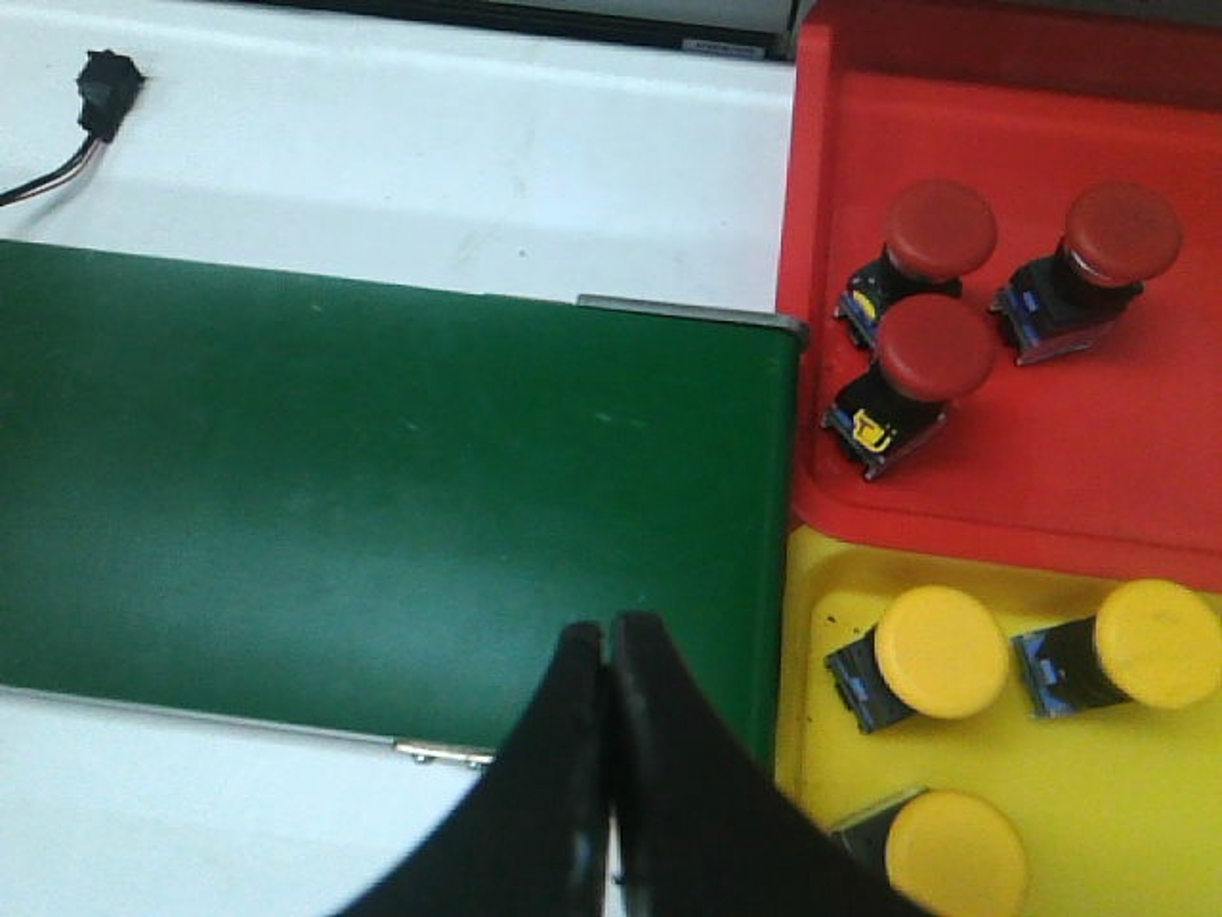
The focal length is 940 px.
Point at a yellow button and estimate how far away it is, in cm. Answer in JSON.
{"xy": [1156, 629], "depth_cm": 27.4}
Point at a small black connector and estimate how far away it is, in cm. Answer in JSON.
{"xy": [107, 85], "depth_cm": 42.8}
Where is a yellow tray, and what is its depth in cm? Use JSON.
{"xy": [1110, 793], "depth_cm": 32.8}
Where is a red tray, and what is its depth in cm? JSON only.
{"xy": [1079, 467], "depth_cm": 36.8}
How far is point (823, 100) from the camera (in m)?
0.398
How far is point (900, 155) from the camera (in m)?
0.422
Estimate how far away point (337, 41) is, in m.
0.451
